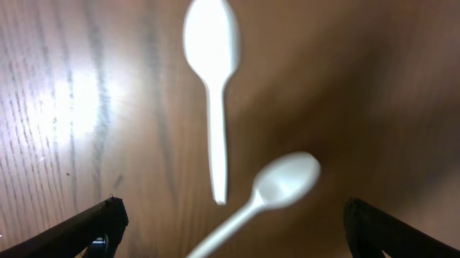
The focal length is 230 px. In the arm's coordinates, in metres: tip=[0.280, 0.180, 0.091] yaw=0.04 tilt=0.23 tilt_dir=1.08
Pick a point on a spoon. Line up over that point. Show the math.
Spoon: pixel (284, 180)
Spot straight below the gripper: (215, 138)
Error right in the picture ≈ 0.062 m
Error up in the picture ≈ -0.038 m
Picture right, in the arm's axes = (cos(yaw), sin(yaw)) = (cos(0.04), sin(0.04)) = (0.999, 0.040)
Picture up, in the arm's axes = (-sin(yaw), cos(yaw)) = (-0.040, 0.999)
Move = error right * picture right + error up * picture up = 0.062 * (0.999, 0.040) + (-0.038) * (-0.040, 0.999) = (0.063, -0.035) m
Goal = tip + move = (0.280, 0.180) + (0.063, -0.035) = (0.343, 0.145) m
Length of the move = sqrt(0.063^2 + (-0.035)^2) = 0.072 m
Lined up before the move (within 0.02 m)? 0.072 >= 0.02, so no
